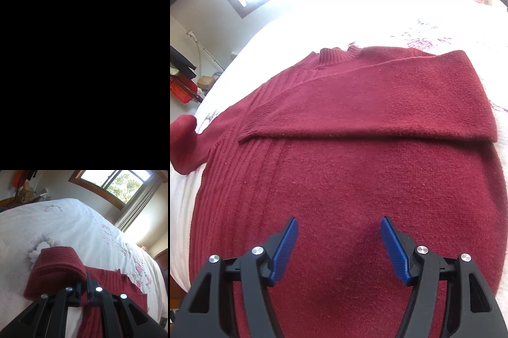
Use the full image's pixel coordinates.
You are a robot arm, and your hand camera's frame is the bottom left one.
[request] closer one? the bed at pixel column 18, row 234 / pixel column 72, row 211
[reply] The bed at pixel column 18, row 234 is nearer.
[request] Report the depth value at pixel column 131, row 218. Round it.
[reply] I'd say 131 cm.
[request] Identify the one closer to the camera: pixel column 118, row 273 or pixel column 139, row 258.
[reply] Going with pixel column 118, row 273.
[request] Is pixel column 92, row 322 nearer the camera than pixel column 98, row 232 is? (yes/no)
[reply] yes
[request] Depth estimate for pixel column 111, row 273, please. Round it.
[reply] About 39 cm.
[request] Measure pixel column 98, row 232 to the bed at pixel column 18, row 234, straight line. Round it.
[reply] approx 59 cm
